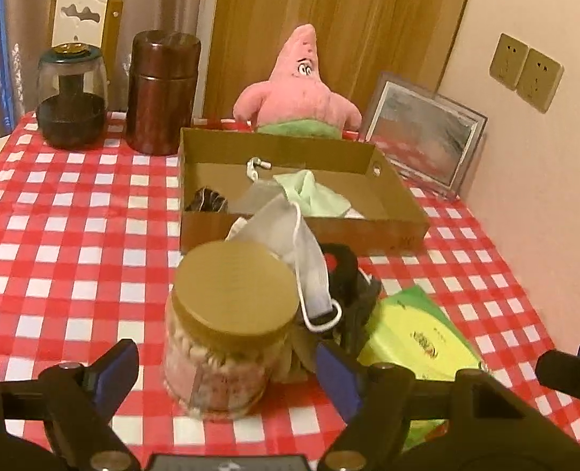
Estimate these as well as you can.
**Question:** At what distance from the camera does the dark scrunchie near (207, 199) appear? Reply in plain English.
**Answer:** Around 50.0 centimetres.

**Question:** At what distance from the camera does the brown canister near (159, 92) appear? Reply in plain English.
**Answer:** It's about 56.5 centimetres away.

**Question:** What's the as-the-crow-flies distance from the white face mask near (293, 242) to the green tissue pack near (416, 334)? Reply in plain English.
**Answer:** Just about 15.2 centimetres.

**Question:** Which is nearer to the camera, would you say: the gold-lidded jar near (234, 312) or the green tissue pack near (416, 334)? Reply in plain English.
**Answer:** It's the gold-lidded jar.

